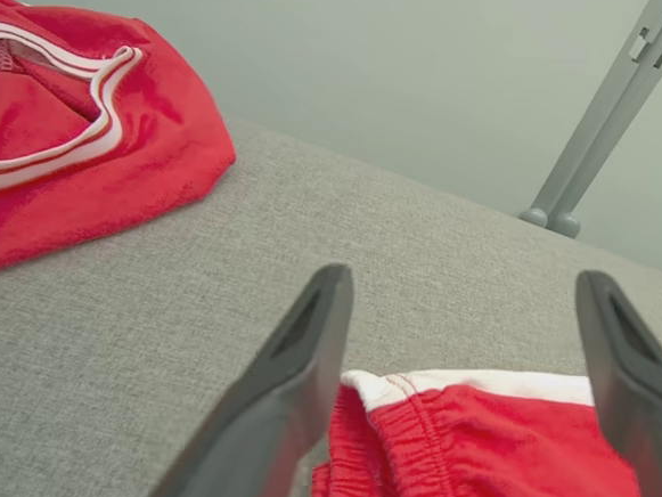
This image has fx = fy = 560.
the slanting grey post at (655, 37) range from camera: 0.57 m
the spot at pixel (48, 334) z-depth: 0.22 m
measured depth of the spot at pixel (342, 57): 0.64 m
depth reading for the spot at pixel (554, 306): 0.32 m
